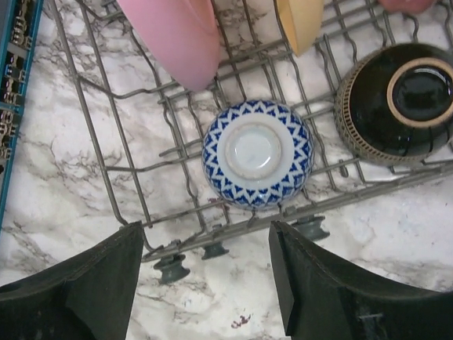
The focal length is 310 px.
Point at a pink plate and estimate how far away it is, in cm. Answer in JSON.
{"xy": [178, 29], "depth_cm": 20.1}
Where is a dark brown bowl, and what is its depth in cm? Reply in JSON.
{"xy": [400, 109], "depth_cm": 24.0}
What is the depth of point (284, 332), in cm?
33.3
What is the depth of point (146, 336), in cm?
36.3
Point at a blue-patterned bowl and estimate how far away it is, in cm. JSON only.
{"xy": [258, 156], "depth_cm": 26.5}
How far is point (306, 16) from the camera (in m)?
0.20
